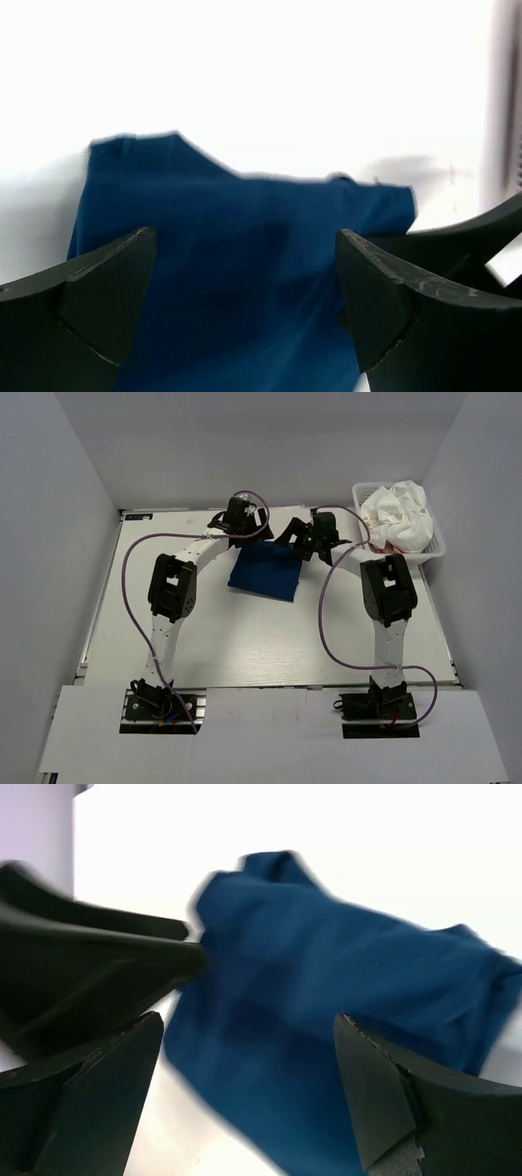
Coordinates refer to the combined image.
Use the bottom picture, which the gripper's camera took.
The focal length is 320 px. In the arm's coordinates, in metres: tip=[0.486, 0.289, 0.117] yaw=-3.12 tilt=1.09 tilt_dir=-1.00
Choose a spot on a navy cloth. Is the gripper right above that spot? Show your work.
Navy cloth: at (342, 1005)
Going straight down, the gripper lands at: (317, 1011)
Offset right in the image ≈ 0.017 m
Offset up in the image ≈ 0.005 m
Image right, in the arm's axes = (cos(yaw), sin(yaw)) = (cos(-3.12), sin(-3.12)) = (-1.000, -0.022)
Image up, in the arm's axes = (-sin(yaw), cos(yaw)) = (0.022, -1.000)
Move = offset right × image right + offset up × image up = 0.017 × (-1.000, -0.022) + 0.005 × (0.022, -1.000) = (-0.017, -0.005) m
Goal = tip + move = (0.486, 0.289) + (-0.017, -0.005) = (0.469, 0.284) m
Length of the move = √((-0.017)² + (-0.005)²) = 0.018 m
Lined up (within 0.02 m)? 0.018 < 0.02, so yes
